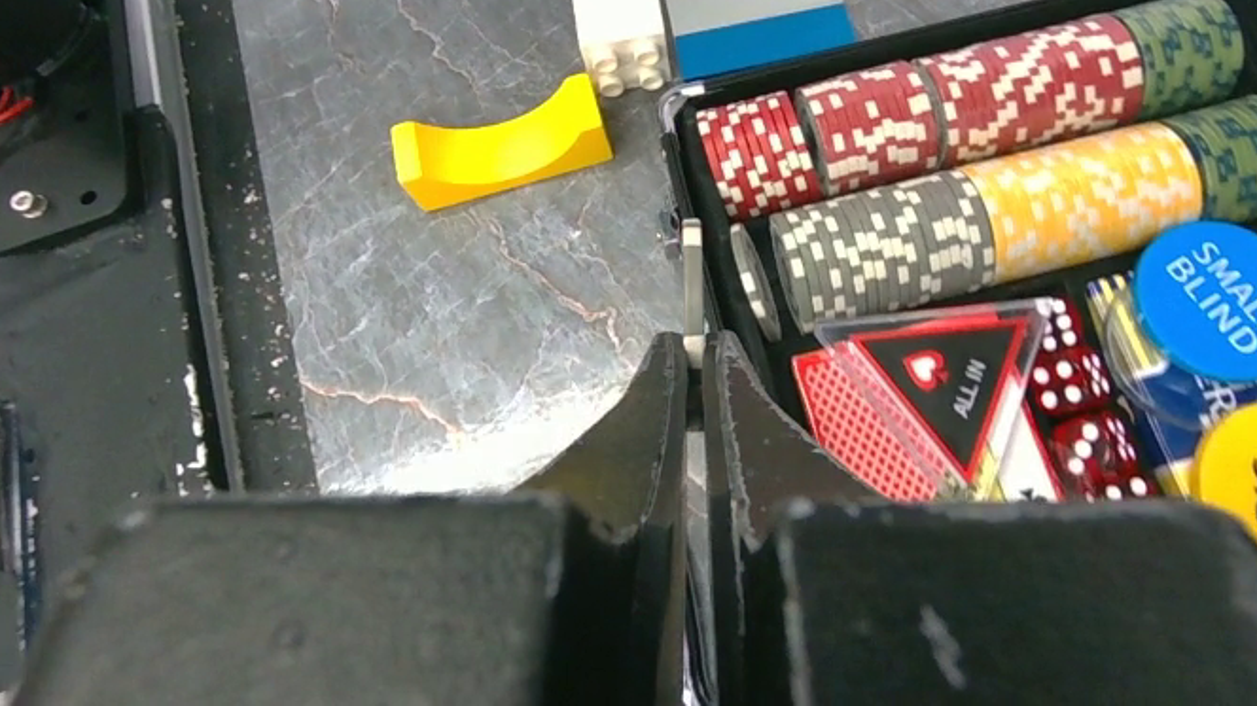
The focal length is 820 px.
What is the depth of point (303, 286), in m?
0.303
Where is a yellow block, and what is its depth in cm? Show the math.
Pixel: (460, 165)
Endpoints: (396, 172), (599, 117)
Apparent size = sqrt((599 - 396)^2 + (172 - 117)^2) = 210 px
Actual size: about 7.5 cm
Distance = focal length * actual size / apparent size = 820 * 7.5 / 210 = 29.3 cm
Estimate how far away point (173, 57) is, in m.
0.349
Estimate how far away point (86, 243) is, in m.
0.312
